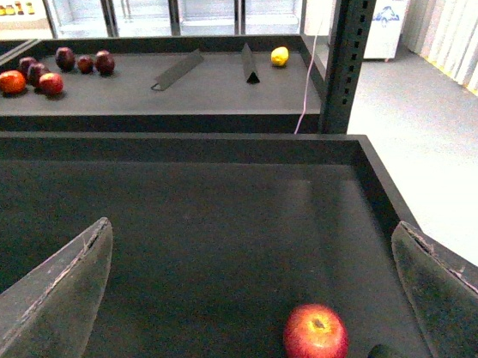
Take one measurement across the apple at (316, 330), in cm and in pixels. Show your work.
Real size ≈ 7.6 cm
Edge pixels: (284, 330), (346, 330)
Size in the image = 346 − 284 = 62 px
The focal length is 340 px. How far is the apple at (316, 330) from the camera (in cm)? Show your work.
Distance = focal length × real size / size in the image = 340 × 7.6 / 62 = 41.7 cm
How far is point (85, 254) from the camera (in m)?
0.081
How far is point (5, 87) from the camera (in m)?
1.191
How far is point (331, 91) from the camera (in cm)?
76.7
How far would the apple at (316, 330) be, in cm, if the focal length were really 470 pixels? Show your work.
Distance = focal length × real size / size in the image = 470 × 7.6 / 62 = 57.6 cm
